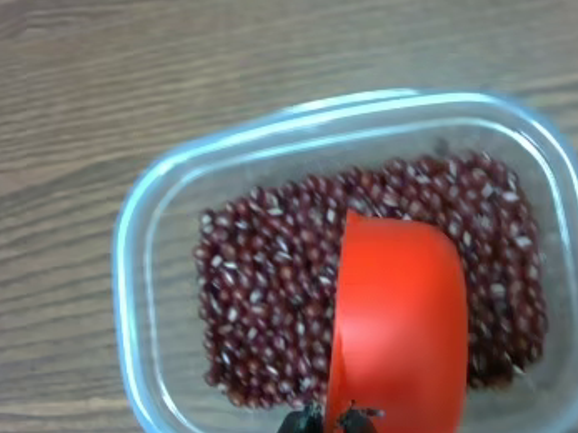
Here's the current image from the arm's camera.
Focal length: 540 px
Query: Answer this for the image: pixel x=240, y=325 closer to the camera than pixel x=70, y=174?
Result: yes
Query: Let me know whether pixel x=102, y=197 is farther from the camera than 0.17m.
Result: yes
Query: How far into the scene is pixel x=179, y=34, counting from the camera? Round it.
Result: 0.29m
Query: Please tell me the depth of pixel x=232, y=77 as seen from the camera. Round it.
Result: 0.27m
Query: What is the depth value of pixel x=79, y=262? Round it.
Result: 0.28m
